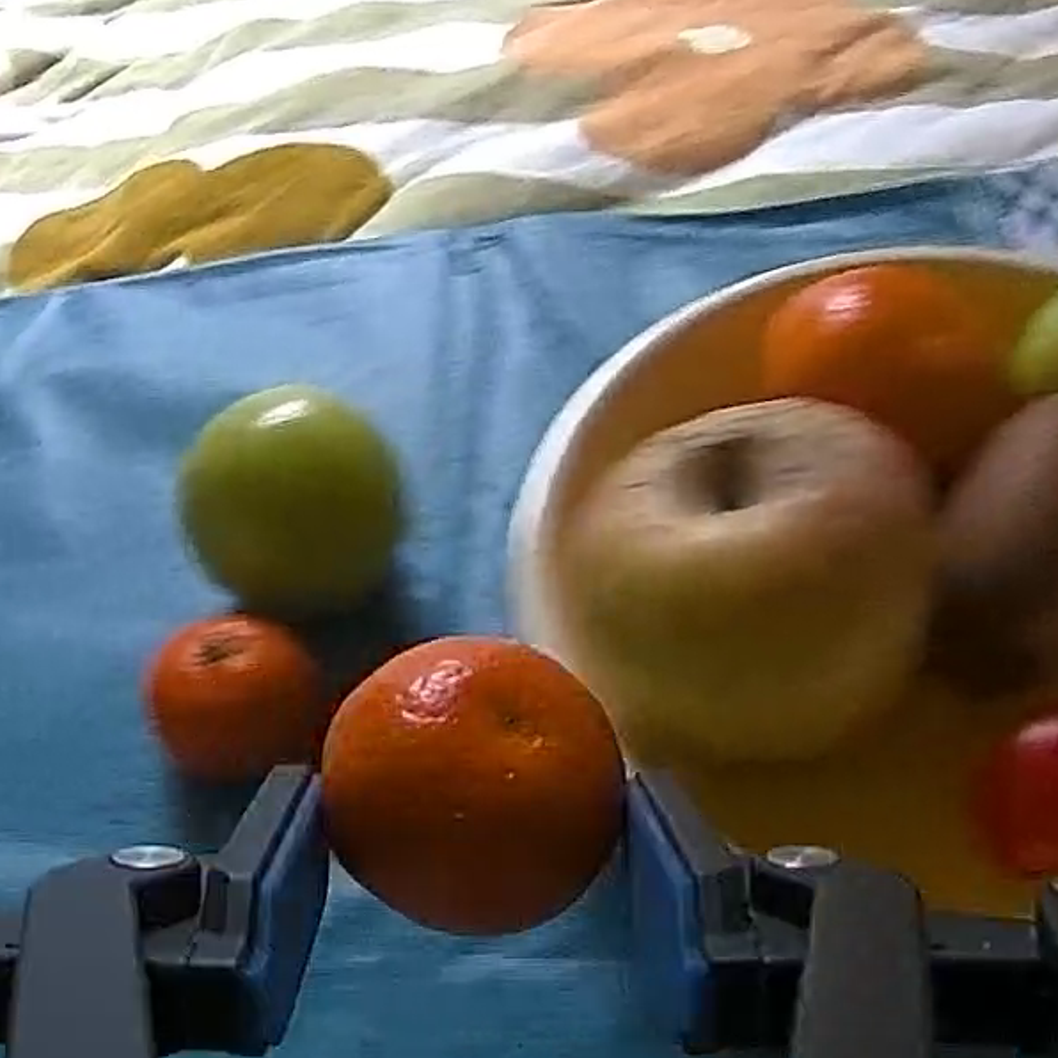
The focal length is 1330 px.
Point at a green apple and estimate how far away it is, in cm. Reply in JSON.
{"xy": [292, 497], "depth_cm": 30.8}
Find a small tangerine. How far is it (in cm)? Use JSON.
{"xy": [235, 693], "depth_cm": 28.8}
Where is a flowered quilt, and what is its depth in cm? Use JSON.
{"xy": [270, 71], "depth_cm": 95.4}
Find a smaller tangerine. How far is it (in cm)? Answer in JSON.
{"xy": [474, 781], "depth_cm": 13.0}
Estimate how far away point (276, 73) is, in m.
0.946
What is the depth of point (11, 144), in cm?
98.7
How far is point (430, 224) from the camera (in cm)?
78.7
